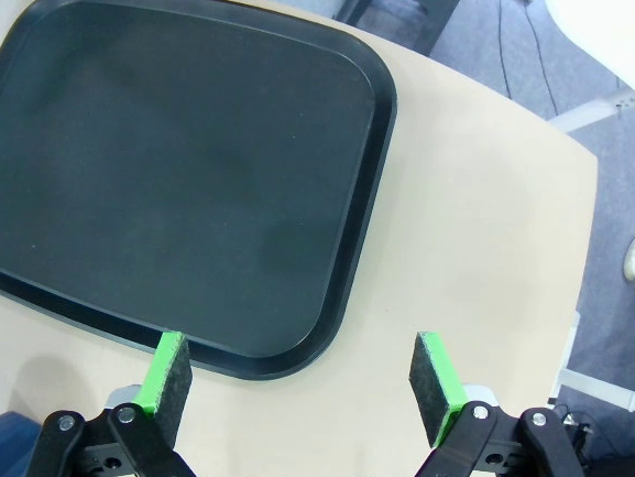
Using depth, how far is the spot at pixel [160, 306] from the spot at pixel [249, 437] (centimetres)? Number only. 11.8
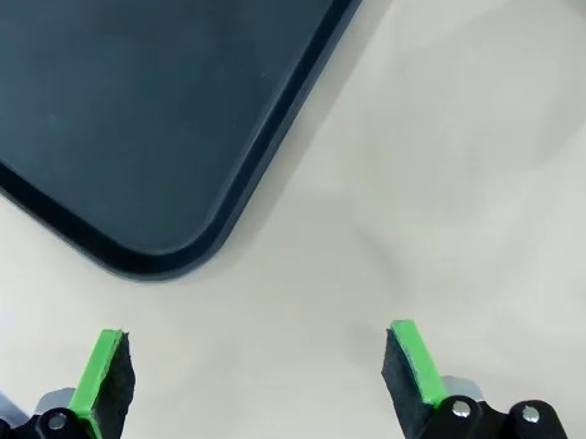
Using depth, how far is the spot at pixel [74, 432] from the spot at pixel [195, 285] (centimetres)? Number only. 18.0
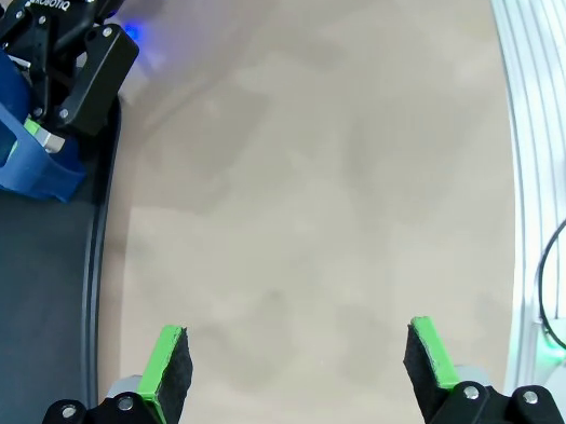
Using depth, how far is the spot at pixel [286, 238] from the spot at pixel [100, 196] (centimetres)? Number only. 13.5
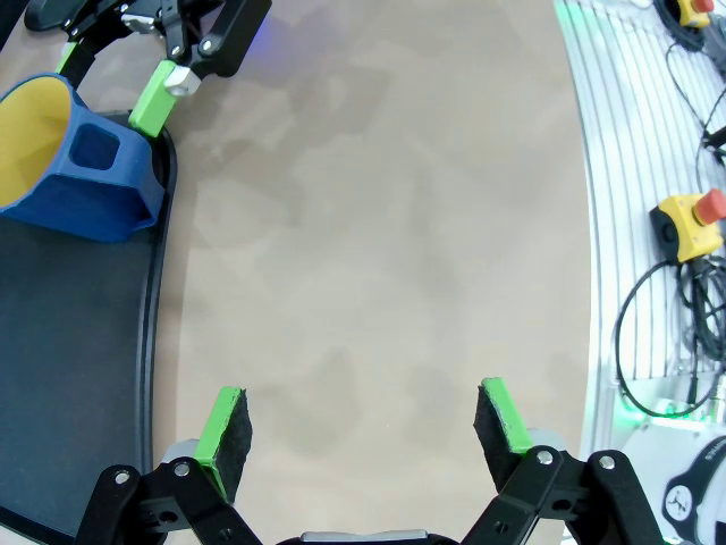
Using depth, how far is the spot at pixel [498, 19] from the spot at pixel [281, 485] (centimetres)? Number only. 41.8
